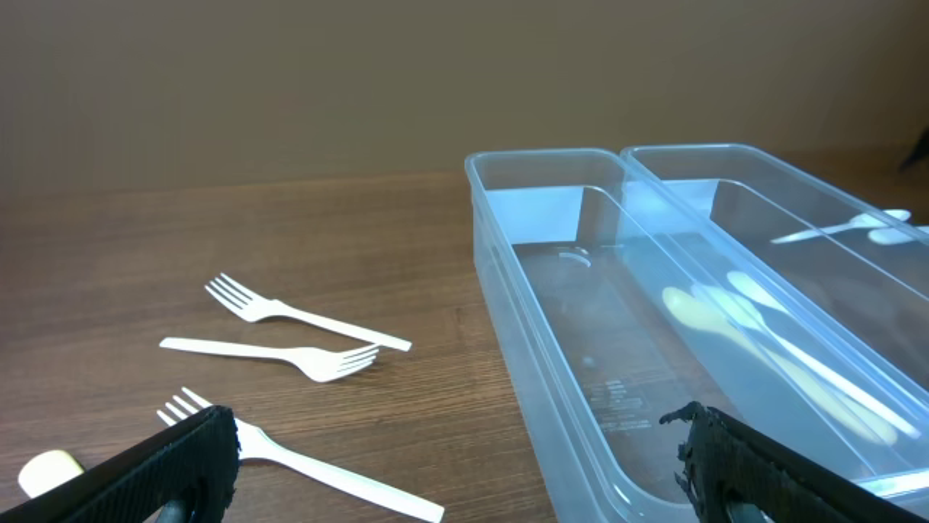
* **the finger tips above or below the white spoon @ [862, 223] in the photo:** below
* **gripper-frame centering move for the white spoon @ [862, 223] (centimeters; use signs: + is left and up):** -28, -5
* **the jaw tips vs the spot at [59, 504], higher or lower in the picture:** higher
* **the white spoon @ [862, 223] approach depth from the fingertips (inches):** 9
